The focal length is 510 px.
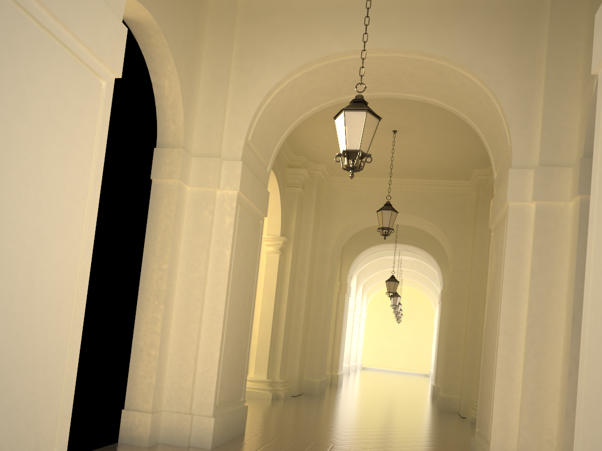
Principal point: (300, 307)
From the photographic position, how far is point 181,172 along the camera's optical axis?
6.97 m

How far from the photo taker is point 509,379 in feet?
20.7

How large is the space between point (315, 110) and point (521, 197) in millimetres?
3762

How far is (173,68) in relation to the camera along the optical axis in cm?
664

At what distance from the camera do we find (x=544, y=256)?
6239mm

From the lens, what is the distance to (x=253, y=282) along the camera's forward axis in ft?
27.2

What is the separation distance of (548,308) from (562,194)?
4.59 ft

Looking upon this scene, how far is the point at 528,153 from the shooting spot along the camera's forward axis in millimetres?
6474

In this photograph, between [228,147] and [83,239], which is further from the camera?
[228,147]

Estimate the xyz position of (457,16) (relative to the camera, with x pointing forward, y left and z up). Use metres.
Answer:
(6.80, -2.06, 3.84)

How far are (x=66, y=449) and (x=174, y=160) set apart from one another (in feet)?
14.1

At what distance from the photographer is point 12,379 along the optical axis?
11.1 feet

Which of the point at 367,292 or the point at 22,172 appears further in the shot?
the point at 367,292

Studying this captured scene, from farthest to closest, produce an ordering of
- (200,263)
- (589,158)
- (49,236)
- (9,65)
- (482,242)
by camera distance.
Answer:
(482,242) > (200,263) > (589,158) > (49,236) > (9,65)

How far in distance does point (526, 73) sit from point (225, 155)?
410 centimetres

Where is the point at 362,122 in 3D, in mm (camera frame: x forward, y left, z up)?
(5168, -617, 1860)

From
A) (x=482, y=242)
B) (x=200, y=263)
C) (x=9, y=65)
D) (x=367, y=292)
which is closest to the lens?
(x=9, y=65)

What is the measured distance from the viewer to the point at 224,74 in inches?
287

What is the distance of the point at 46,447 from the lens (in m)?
3.77

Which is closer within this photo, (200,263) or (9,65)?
(9,65)

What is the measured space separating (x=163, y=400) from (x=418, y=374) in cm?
3048

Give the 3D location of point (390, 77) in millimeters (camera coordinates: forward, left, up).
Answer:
(7708, -1333, 3443)

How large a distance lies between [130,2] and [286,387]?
10.0m
